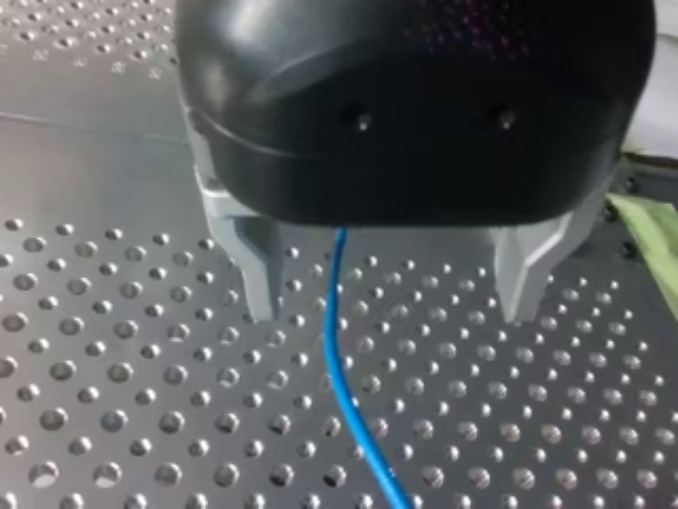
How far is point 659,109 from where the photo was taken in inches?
20.07

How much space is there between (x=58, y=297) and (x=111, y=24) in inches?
8.00

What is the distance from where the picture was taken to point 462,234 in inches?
13.72

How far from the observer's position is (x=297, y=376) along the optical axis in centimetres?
26.3

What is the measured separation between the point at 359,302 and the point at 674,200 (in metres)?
0.263

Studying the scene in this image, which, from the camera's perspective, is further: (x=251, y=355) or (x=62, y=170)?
(x=62, y=170)

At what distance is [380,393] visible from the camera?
268 mm

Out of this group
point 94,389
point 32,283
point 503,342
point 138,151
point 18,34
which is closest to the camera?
point 94,389

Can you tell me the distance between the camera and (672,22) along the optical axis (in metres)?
0.649

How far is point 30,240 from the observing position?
274 mm

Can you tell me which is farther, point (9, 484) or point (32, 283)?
point (32, 283)

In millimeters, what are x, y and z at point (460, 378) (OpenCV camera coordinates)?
(54, 55, 284)

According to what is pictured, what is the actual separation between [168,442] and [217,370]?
0.115 feet

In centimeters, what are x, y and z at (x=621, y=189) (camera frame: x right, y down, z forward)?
(18.3, -4.2, 41.7)

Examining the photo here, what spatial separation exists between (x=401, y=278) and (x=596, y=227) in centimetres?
14.4

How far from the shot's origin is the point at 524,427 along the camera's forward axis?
0.276 metres

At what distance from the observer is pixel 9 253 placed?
0.266 m
